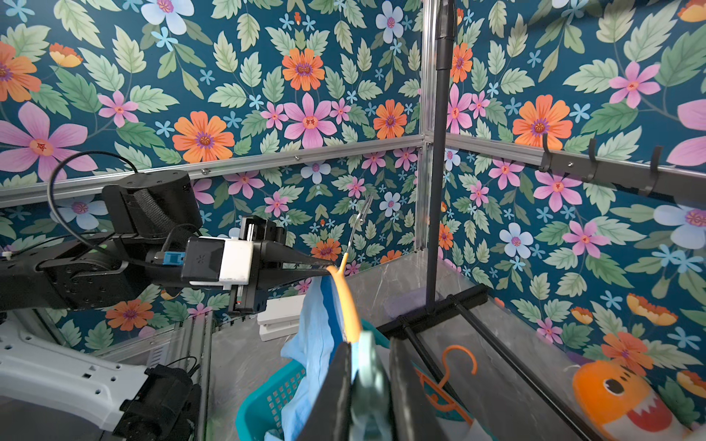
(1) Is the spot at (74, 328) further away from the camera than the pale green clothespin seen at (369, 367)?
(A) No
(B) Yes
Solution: (B)
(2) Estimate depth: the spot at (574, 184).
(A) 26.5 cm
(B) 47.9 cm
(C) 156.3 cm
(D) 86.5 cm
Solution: (B)
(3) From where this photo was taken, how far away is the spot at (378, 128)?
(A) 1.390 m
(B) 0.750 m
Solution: (B)
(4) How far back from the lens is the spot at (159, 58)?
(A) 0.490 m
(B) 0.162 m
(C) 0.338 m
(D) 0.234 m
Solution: (A)
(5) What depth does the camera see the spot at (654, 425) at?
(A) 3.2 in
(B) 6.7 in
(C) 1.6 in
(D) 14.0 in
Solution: (D)
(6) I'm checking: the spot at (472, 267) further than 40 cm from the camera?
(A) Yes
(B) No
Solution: (A)
